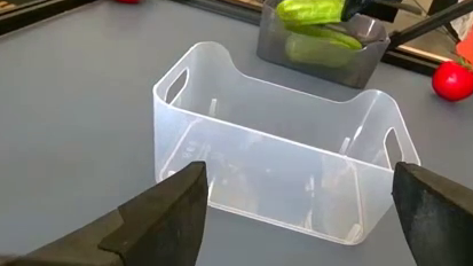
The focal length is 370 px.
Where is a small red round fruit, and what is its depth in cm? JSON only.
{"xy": [455, 80], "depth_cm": 59.9}
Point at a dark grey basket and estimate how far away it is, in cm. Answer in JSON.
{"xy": [336, 63], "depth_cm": 55.5}
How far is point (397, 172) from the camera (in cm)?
10.4
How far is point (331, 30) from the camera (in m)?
0.540
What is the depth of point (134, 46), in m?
0.506
